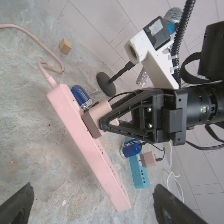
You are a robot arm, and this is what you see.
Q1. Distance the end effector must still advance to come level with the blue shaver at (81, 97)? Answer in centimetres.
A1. 26.9

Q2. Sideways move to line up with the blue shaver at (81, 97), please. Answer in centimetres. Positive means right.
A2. -3.3

